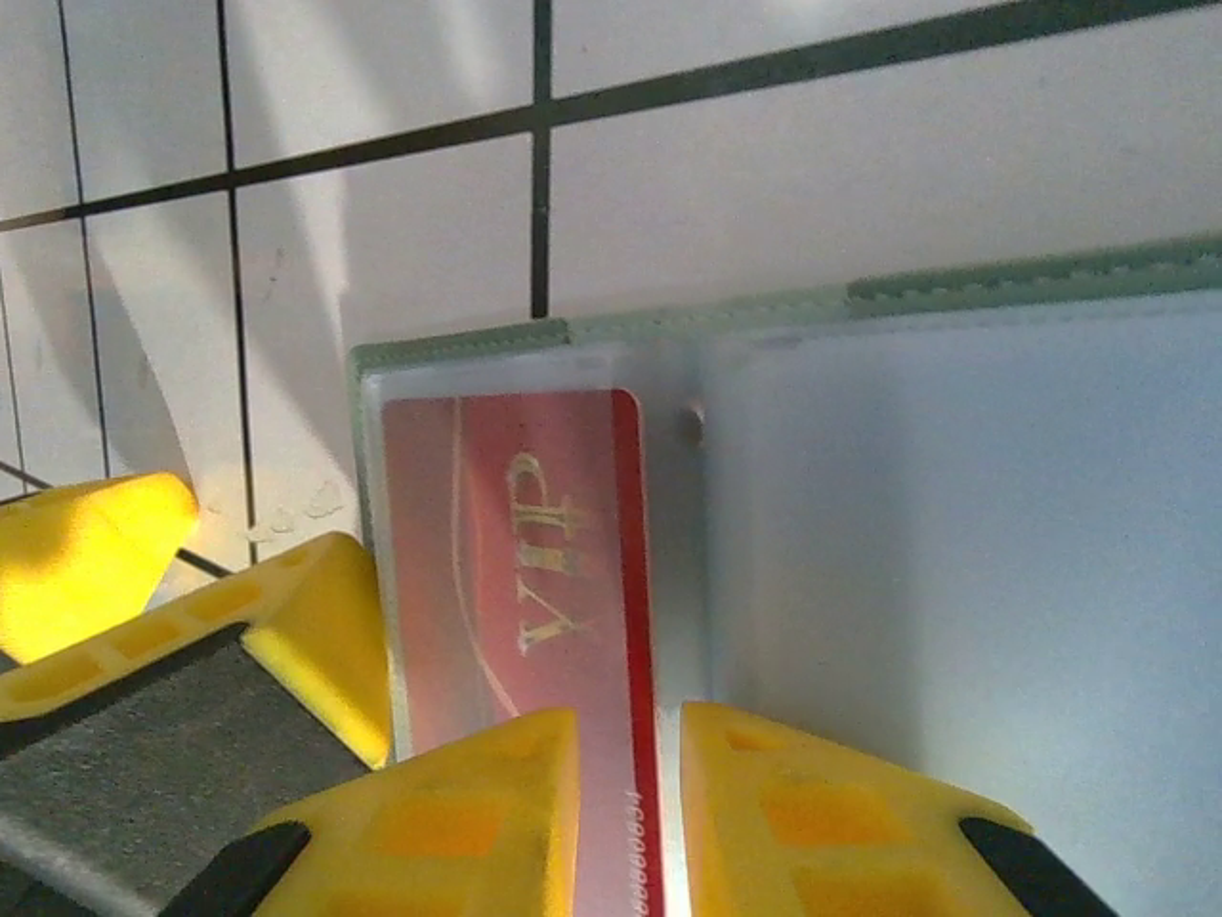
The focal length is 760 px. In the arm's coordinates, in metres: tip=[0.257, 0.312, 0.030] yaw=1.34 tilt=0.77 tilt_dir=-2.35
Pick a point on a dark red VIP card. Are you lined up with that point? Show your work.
Dark red VIP card: pixel (516, 488)
Going straight down, the gripper lands at: (706, 699)
Gap right in the picture ≈ -0.028 m
Gap up in the picture ≈ 0.029 m
Picture right, in the arm's axes = (cos(yaw), sin(yaw)) = (cos(1.34), sin(1.34)) = (0.229, 0.973)
Picture up, in the arm's axes = (-sin(yaw), cos(yaw)) = (-0.973, 0.229)
Move = gap right × picture right + gap up × picture up = -0.028 × (0.229, 0.973) + 0.029 × (-0.973, 0.229) = (-0.035, -0.021) m
Goal = tip + move = (0.257, 0.312) + (-0.035, -0.021) = (0.222, 0.291) m
Length of the move = √((-0.035)² + (-0.021)²) = 0.041 m
Lined up (within 0.02 m)? 0.041 ≥ 0.02, so no
